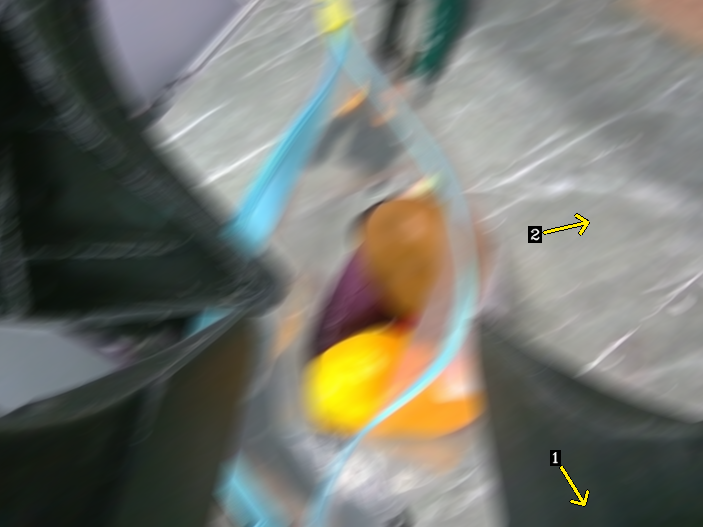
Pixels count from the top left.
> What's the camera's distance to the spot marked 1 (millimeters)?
66mm
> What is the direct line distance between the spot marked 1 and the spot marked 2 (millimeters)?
326mm
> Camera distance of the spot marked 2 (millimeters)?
350mm
